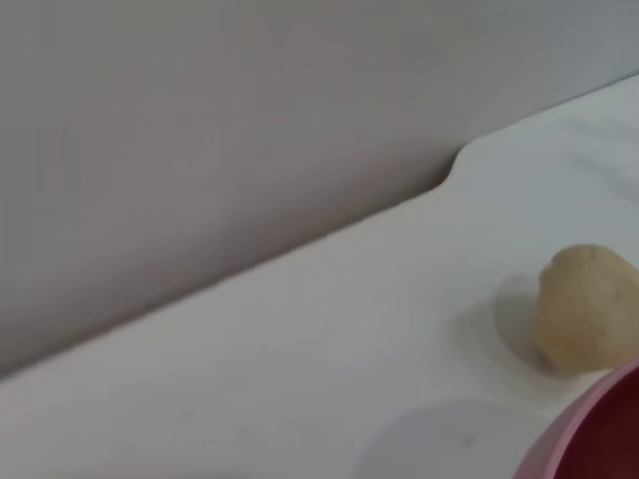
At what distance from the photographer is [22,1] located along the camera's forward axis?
225mm

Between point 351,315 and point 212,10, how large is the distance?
0.163 m

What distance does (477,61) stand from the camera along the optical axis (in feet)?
1.342

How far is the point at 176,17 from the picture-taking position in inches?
10.38

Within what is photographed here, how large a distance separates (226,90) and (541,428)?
0.211 metres

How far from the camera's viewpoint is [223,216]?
1.183ft

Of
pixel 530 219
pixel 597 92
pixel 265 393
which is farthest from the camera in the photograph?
pixel 597 92

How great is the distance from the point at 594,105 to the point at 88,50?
39.9cm

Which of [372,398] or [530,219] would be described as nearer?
[372,398]

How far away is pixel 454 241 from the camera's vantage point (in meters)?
0.401

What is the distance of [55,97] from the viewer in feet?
0.837

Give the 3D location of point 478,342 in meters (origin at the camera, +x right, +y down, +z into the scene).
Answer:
(0.081, 0.053, 0.352)

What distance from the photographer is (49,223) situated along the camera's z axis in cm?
29.3

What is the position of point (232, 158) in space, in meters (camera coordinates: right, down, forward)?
(-0.042, -0.039, 0.336)

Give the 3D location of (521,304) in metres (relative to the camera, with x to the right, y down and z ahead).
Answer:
(0.110, 0.035, 0.375)

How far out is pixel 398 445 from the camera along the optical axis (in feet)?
1.003

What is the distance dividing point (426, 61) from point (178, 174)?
6.02 inches

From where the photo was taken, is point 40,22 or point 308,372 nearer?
point 40,22

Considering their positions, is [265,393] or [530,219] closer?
[265,393]

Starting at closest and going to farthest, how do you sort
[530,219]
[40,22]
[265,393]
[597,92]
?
[40,22], [265,393], [530,219], [597,92]

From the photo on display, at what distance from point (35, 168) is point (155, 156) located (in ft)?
0.169

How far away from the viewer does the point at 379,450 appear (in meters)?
0.303

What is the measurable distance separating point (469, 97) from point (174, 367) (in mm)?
246
